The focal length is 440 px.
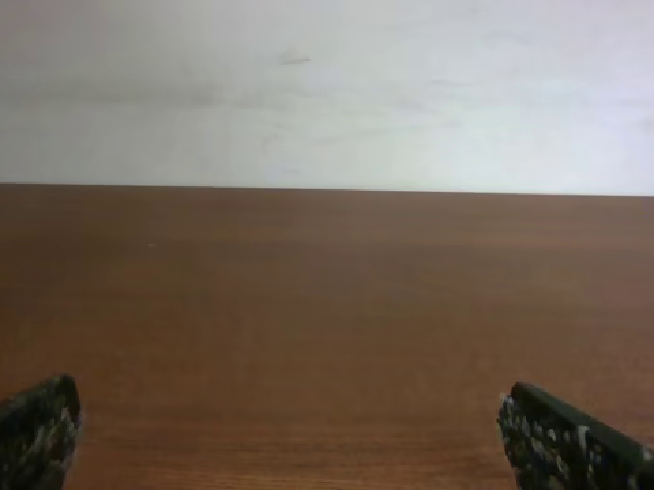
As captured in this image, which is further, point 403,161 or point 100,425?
point 403,161

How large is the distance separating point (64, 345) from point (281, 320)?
7.06 inches

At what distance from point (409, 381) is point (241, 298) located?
16.9 cm

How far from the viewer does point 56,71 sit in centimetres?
56.0

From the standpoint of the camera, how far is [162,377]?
322 millimetres

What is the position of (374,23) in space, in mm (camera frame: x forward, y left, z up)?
(525, -55, 261)

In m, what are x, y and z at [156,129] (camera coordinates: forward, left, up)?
(0.597, 0.236, 0.159)

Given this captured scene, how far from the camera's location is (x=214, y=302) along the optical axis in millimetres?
402

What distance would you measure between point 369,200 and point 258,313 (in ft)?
0.885

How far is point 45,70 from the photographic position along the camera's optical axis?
55.9 cm

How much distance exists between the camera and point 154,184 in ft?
2.099

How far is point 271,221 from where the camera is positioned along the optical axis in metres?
0.545

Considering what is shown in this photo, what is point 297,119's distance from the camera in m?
0.586

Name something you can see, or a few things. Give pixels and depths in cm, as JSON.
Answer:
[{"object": "wall", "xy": [300, 80], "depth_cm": 56.0}]

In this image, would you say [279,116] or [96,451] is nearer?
[96,451]

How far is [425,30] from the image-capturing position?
20.78 inches

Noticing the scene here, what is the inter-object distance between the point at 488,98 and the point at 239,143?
1.078 feet

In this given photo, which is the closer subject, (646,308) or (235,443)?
(235,443)
